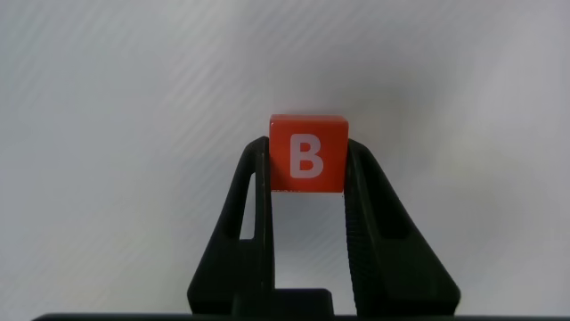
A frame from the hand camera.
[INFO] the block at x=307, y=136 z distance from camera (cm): 11.1
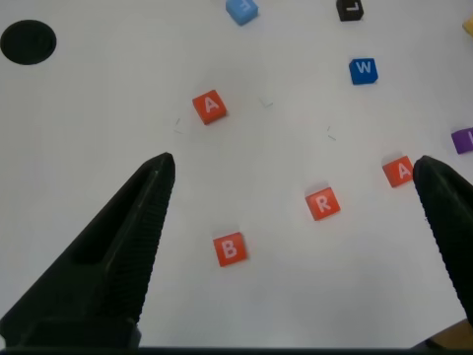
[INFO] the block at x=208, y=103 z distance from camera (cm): 36.6
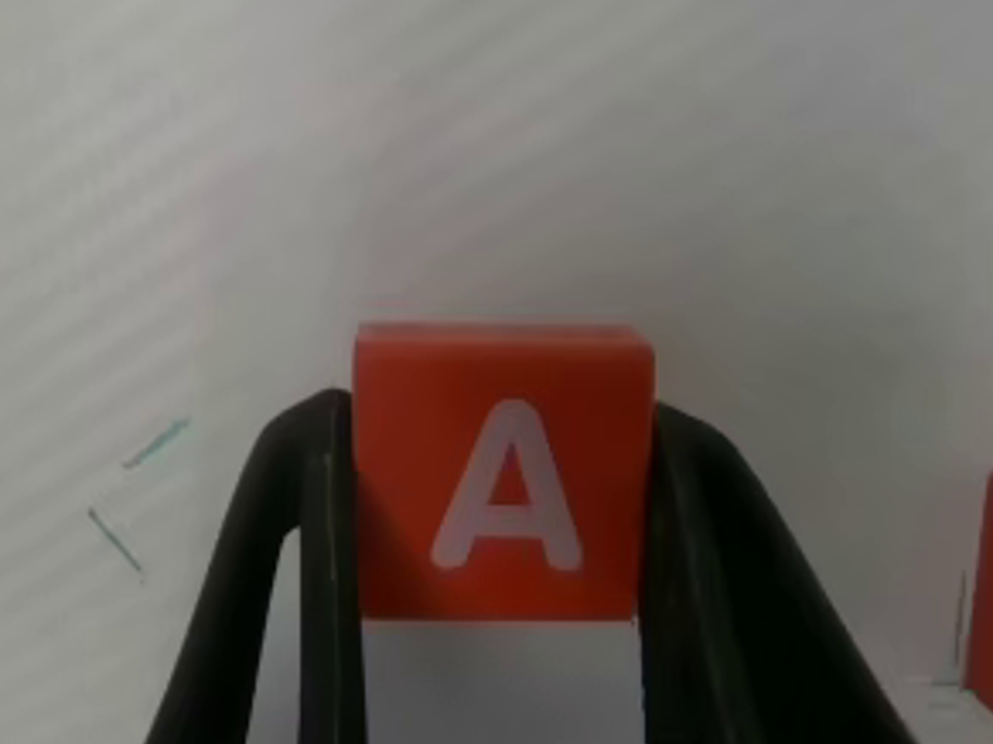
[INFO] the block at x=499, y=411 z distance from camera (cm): 11.0
